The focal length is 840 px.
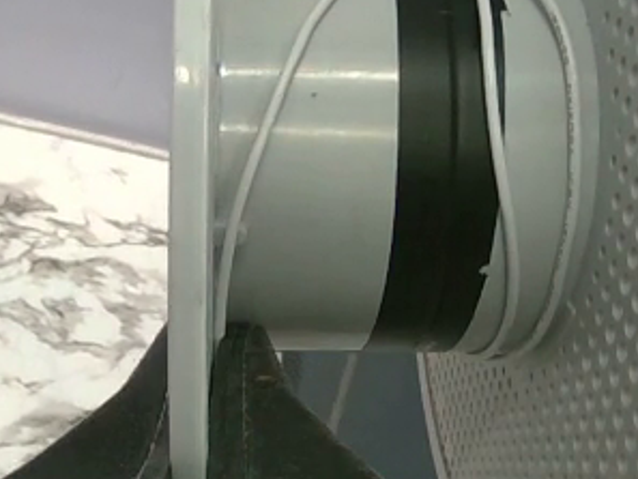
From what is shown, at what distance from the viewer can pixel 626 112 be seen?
132 mm

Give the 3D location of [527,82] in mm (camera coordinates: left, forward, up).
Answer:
(-34, 139, 25)

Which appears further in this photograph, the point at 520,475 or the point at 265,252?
the point at 520,475

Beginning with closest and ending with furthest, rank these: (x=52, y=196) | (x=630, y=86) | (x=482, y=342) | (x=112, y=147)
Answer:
(x=630, y=86), (x=482, y=342), (x=52, y=196), (x=112, y=147)

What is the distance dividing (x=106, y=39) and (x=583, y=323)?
546 millimetres

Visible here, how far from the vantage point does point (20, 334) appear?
0.589 meters

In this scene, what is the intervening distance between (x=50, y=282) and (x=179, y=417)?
1.853 feet

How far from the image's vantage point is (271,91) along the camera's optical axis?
133 mm

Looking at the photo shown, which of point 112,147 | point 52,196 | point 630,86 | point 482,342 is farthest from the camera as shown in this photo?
point 112,147

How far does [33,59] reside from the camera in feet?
2.091

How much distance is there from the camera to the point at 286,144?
0.438ft

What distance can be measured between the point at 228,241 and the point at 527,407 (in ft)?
0.227

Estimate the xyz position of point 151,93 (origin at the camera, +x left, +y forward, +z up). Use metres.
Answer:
(0.137, 0.677, 0.119)

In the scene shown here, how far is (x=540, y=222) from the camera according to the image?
5.56 inches

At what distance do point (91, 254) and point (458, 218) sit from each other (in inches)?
21.44

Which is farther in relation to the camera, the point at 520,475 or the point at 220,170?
the point at 520,475

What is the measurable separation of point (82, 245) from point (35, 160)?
0.086m

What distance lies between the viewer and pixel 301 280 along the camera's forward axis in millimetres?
142

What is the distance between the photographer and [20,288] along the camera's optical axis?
60.6cm

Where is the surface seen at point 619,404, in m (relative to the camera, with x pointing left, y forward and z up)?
(-0.046, 0.133, -0.025)

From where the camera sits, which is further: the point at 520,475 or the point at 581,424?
the point at 520,475

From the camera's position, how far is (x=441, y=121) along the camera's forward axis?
5.38 inches
